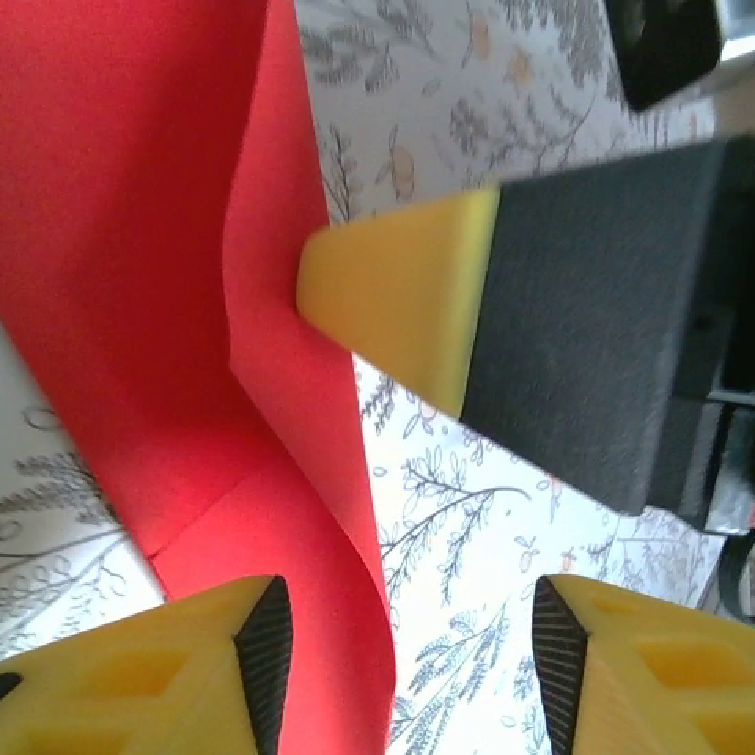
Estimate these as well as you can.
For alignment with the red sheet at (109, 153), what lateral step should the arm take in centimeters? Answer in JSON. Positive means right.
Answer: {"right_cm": -5.3}
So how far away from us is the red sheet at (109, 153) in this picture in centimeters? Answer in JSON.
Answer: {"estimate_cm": 10.7}
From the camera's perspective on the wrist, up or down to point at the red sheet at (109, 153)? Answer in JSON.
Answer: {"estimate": "up"}
